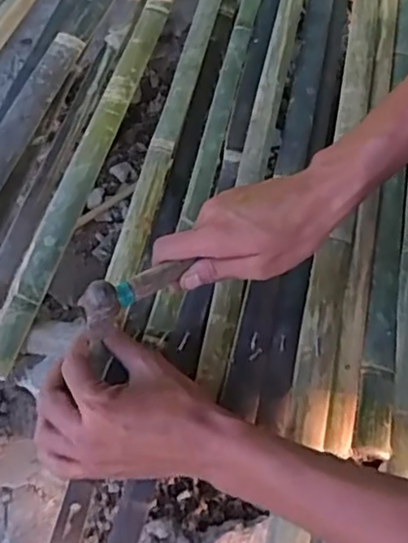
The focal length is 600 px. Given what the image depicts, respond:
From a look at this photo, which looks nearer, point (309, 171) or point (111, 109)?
point (309, 171)

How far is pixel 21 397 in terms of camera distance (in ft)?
2.011

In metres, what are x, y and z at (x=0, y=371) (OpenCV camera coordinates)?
(-0.174, 0.080, 0.546)

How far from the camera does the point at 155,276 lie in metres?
0.479

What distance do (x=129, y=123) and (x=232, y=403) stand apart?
0.352m

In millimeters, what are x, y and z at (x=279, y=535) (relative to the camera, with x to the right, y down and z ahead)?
(59, 195, 502)

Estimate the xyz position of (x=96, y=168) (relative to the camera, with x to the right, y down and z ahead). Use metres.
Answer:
(-0.110, -0.109, 0.610)

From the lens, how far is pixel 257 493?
0.451 meters

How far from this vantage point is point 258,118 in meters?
0.627

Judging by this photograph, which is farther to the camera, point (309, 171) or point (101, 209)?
point (101, 209)

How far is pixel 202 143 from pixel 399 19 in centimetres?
31.9

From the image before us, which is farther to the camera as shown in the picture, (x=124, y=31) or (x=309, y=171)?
(x=124, y=31)

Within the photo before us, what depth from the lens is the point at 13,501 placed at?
0.584 m

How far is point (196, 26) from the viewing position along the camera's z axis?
68.0 centimetres

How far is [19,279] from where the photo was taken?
1.858 ft

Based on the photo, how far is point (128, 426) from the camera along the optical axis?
46.6cm

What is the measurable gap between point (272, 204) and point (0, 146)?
300mm

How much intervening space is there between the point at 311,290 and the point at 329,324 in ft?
0.118

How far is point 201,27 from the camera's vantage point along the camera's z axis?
0.679 metres

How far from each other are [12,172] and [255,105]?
264 millimetres

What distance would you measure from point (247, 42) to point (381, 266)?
308 mm
